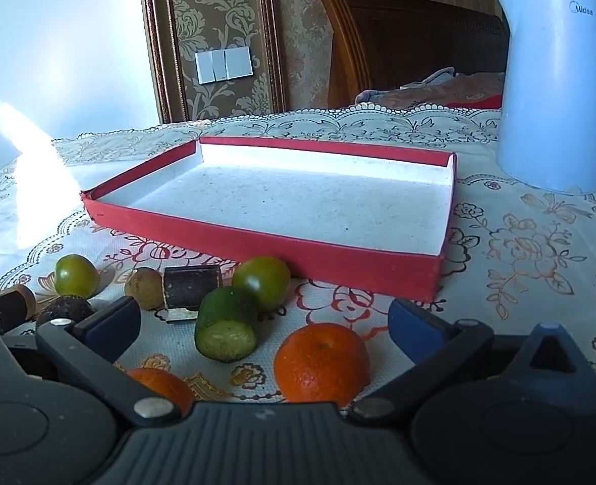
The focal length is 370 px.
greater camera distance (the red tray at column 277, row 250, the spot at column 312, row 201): the spot at column 312, row 201
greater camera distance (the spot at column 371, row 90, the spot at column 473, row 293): the spot at column 371, row 90
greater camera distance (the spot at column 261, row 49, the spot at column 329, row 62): the spot at column 329, row 62
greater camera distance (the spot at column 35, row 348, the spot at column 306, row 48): the spot at column 306, row 48
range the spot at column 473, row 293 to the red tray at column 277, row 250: 12.9 cm
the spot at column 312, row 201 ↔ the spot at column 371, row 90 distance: 103.0 cm
